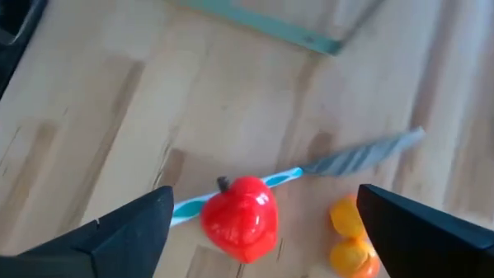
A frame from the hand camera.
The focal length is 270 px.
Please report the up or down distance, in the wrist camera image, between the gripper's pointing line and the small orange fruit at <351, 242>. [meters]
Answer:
0.072 down
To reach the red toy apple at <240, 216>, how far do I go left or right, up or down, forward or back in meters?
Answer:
0.014 left / 0.049 down / 0.055 forward
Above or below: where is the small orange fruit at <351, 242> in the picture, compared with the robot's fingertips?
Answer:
below
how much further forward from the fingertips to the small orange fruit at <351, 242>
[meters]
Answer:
0.055
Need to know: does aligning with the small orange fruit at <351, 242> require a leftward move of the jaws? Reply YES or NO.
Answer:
NO
